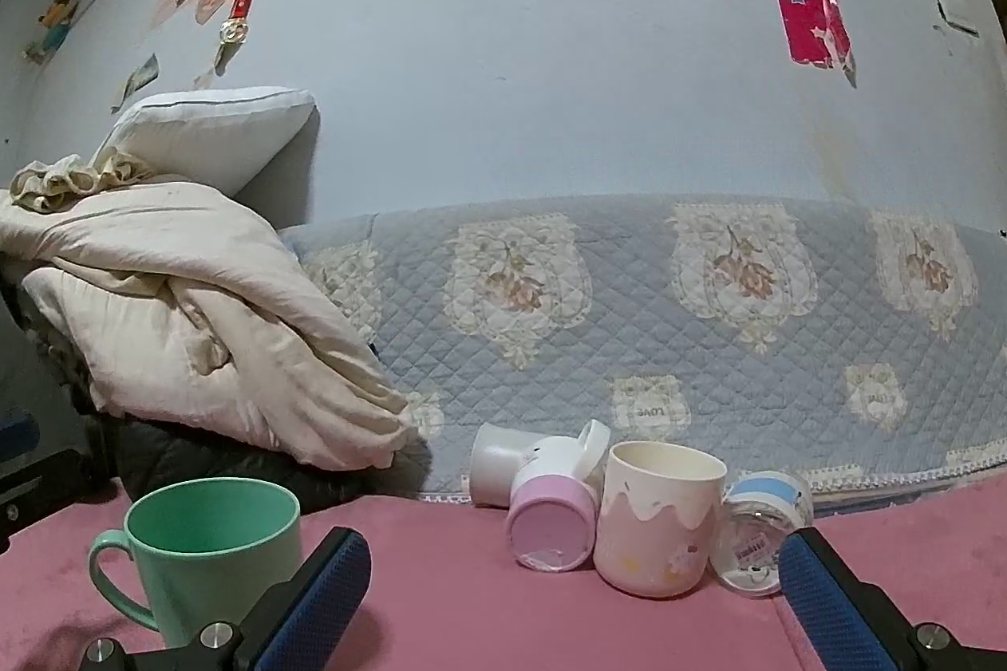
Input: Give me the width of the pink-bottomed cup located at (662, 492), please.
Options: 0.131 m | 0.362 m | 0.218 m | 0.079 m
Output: 0.079 m
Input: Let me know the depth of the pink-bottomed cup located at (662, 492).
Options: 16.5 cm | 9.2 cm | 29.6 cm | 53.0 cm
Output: 29.6 cm
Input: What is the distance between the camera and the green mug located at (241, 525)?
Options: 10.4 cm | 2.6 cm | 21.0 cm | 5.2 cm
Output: 21.0 cm
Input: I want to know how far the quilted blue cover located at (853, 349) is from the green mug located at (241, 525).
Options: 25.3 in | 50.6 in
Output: 25.3 in
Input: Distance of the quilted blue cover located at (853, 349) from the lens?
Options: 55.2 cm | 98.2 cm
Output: 55.2 cm
